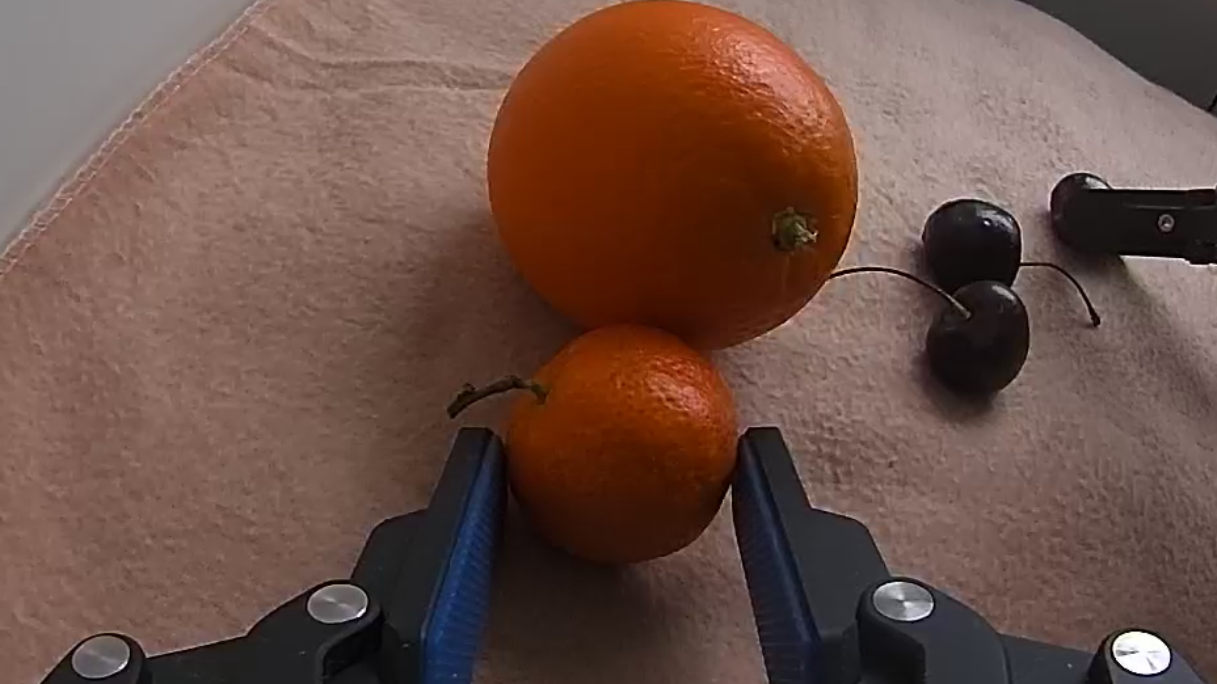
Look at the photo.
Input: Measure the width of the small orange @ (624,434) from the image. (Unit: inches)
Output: approximately 1.3 in
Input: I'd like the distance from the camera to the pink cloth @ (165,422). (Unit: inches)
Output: approximately 4.5 in
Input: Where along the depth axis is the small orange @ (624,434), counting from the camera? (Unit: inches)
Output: approximately 4.1 in
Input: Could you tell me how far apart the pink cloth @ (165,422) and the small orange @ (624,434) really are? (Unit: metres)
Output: approximately 0.075 m
